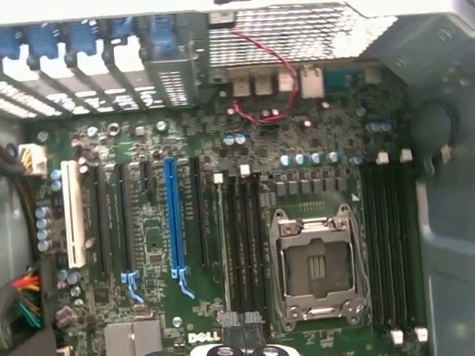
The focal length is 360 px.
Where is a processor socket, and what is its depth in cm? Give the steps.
Location: (314, 262)
Endpoints: (312, 218), (321, 319)
Size in the image = sqrt((321 - 312)^2 + (319 - 218)^2) = 101 px
Physical size ≈ 8.6 cm
Distance from the camera = focal length * physical size / size in the image = 360 * 8.6 / 101 = 30.7 cm
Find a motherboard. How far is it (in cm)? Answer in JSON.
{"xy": [150, 239], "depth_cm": 30.7}
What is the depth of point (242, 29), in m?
0.213
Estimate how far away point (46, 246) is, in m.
0.296
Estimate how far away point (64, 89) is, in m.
0.238
